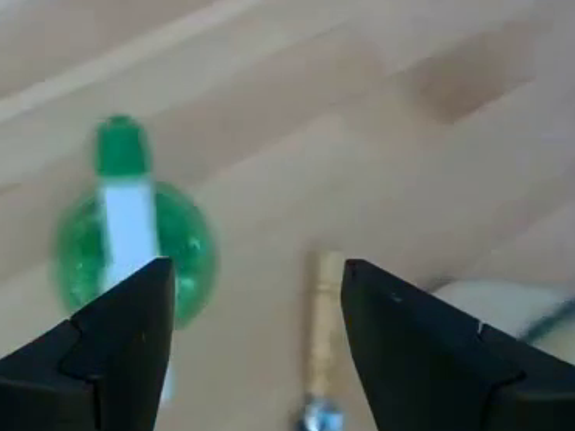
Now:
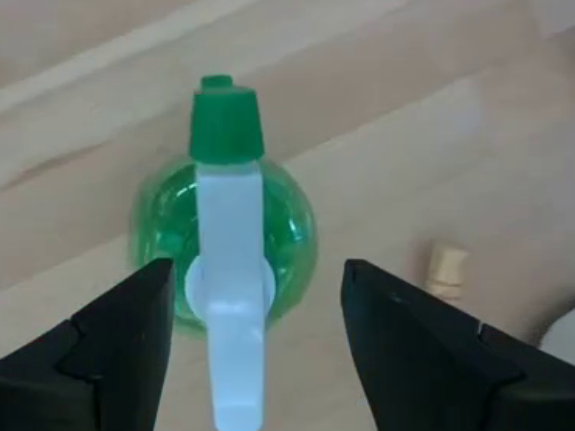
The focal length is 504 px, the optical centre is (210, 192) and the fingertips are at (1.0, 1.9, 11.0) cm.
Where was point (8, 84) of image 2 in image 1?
out of view
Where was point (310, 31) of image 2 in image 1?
[198, 80]
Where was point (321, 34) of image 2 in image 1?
[208, 82]
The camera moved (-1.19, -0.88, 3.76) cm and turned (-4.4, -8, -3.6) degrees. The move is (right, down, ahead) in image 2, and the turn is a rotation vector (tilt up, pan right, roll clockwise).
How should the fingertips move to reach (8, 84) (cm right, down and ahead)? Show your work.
Match in image 1: out of view, so can't triangulate
Depth by eye ≈ 25.7 cm
Right of the camera = (x - centre x) × depth / focal length = (8 - 210) × 25.7 / 504 = -10.3 cm
Down from the camera = (y - centre y) × depth / focal length = (84 - 192) × 25.7 / 504 = -5.5 cm
Offset = (right, down, depth) - fingertips = (-10.3, -5.5, 25.7) - (1.0, 1.9, 11.0) = (-11.3, -7.4, 14.7) cm
Between the fingers? no
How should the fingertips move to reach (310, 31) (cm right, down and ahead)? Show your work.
Match in image 1: (198, 80)
Lens distortion: small
Corrected for the turn = (198, 80) rotated by (4.4, 8, 3.6) degrees = (278, 39)
Disparity in x = 278 - 310 = -32 px
Pixels from centre = 278 - 210 = 68 px
Depth = (focal length × move right - pixels from centre × move ahead) / disparity = (504 × (-1.19) - 68 × 3.76) / (-32) = (-599.76 - 255.68) / (-32) = -855.44 / (-32) = 26.7 cm
Right of the camera = (x - centre x) × depth / focal length = (310 - 210) × 26.7 / 504 = 5.3 cm
Down from the camera = (y - centre y) × depth / focal length = (31 - 192) × 26.7 / 504 = -8.5 cm
Offset = (right, down, depth) - fingertips = (5.3, -8.5, 26.7) - (1.0, 1.9, 11.0) = (4.3, -10.4, 15.7) cm
Between the fingers? no
